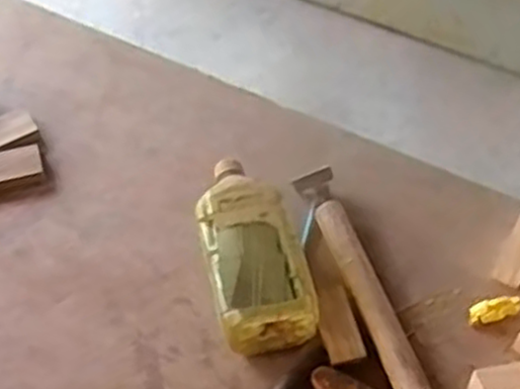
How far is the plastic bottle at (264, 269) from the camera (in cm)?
74.7
